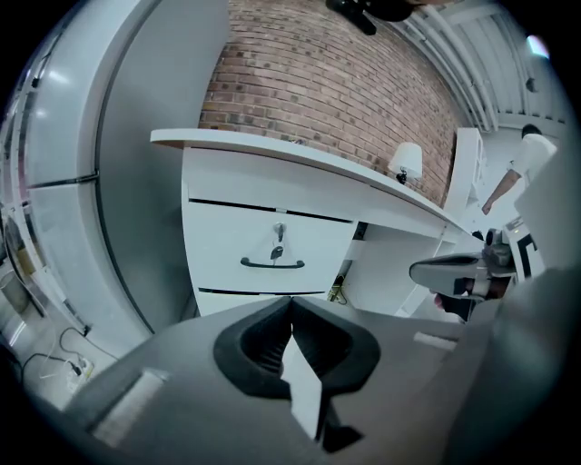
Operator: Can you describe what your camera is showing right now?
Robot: My dark gripper is in front of a white desk with drawers, with a brick wall and a white lamp behind it and a person off to the right.
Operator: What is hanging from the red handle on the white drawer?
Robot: The handle on the white drawer is black, not red, and nothing hangs from it; a key sits in the lock above it.
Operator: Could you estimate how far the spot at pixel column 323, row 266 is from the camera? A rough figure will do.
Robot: 0.29 m
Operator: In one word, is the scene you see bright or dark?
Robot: Bright
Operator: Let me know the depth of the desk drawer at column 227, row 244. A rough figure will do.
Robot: 0.23 m
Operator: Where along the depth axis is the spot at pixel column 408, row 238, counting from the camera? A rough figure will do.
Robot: 0.55 m
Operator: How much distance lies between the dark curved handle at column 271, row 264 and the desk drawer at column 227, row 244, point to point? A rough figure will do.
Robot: 0.09 m
